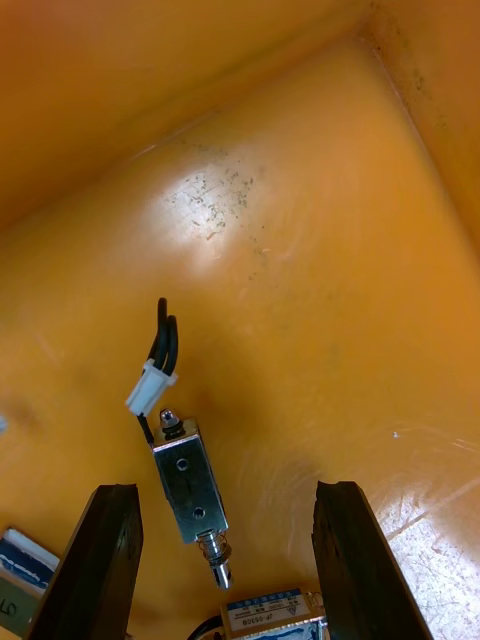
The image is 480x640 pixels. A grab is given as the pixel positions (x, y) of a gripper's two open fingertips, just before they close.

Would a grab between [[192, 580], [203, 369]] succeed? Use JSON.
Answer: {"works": false, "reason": "slips"}

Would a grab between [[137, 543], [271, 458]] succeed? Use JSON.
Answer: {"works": true}

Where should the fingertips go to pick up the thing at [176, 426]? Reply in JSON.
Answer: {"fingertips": [[141, 514], [254, 466]]}

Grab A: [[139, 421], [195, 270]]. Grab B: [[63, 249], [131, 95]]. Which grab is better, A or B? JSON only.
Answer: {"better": "A", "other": "misses"}

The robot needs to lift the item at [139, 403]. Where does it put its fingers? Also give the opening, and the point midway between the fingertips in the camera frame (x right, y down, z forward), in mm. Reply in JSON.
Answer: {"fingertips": [[111, 327], [219, 364]], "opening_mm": 28, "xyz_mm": [-16, 9, 97]}

